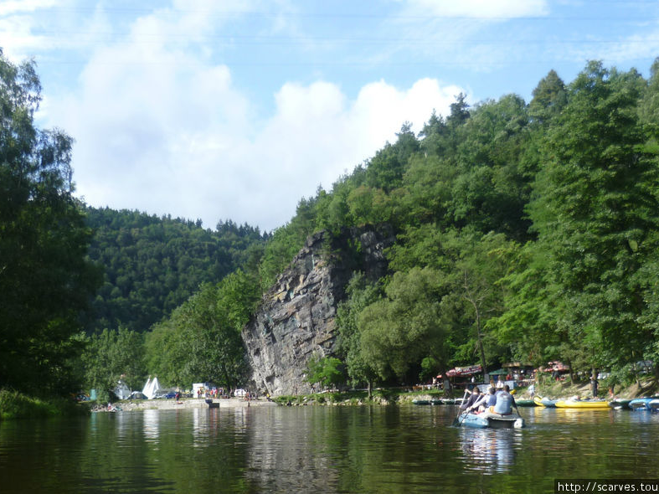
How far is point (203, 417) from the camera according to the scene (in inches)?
1700

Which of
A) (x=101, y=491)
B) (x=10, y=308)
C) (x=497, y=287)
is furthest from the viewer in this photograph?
(x=497, y=287)

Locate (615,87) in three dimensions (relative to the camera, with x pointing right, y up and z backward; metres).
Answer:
(16.04, 8.96, -35.69)

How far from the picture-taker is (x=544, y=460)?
1213 centimetres

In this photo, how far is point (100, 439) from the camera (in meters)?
20.3

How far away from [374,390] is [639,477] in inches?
2374

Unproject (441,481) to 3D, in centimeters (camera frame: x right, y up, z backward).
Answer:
(168, -352, -953)

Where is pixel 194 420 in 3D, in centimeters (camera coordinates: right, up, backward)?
(-789, -1017, -3723)

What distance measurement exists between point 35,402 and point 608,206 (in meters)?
31.4

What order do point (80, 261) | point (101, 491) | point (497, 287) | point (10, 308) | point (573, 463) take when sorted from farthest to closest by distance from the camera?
point (497, 287) → point (80, 261) → point (10, 308) → point (573, 463) → point (101, 491)

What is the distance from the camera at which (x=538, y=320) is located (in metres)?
45.3

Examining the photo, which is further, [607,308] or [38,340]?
[38,340]

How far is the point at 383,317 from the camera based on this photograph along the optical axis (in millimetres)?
64926

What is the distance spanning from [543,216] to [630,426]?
91.2 ft

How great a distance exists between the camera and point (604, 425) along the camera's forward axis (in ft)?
70.0

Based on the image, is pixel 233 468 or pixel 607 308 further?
pixel 607 308

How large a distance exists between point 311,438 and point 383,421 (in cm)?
1038

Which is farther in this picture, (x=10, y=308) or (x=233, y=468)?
(x=10, y=308)

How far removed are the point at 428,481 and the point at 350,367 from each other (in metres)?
63.0

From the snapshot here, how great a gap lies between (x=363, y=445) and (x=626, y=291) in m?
21.8

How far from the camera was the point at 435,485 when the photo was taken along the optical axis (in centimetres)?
920

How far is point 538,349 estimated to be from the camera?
5037cm

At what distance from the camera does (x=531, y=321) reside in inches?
1841
